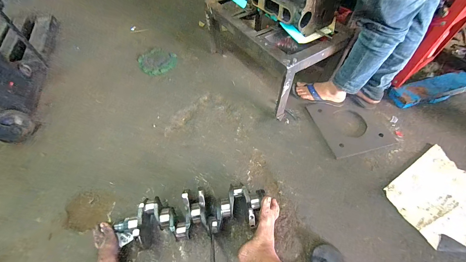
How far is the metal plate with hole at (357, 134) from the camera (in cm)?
103.0
